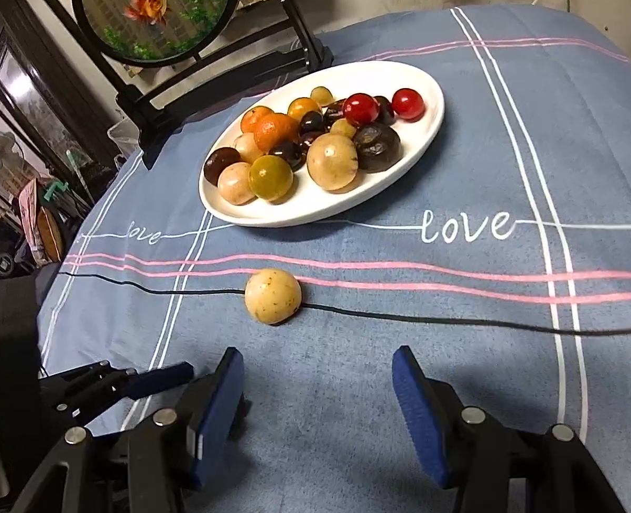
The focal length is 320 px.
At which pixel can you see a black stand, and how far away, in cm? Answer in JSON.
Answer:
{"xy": [276, 72], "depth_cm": 43.1}

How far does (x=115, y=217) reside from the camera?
1.484 ft

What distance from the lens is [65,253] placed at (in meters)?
1.55

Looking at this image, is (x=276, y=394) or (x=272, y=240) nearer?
(x=276, y=394)

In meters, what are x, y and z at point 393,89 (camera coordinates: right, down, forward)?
(0.083, -0.180, 0.306)

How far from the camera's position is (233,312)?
245 millimetres

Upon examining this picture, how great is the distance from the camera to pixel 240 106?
464 mm

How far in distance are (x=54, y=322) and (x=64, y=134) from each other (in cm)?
141.9

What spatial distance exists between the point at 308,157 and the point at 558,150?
0.20m

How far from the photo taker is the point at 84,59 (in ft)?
3.41

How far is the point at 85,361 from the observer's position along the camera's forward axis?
293mm

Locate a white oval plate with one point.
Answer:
(424, 139)

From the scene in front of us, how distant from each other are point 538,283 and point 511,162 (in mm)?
101

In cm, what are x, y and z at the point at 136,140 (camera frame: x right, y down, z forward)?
(-70.4, -46.5, 107.2)

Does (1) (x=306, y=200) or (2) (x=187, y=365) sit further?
(1) (x=306, y=200)

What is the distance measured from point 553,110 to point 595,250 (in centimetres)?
14.7

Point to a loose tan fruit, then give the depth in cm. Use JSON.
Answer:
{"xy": [273, 295], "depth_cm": 20.3}

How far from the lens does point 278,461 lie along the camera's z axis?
0.536 ft

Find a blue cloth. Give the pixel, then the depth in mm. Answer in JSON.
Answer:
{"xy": [481, 349], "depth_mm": 152}

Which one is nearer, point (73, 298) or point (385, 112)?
point (385, 112)

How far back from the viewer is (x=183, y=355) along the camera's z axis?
245 mm
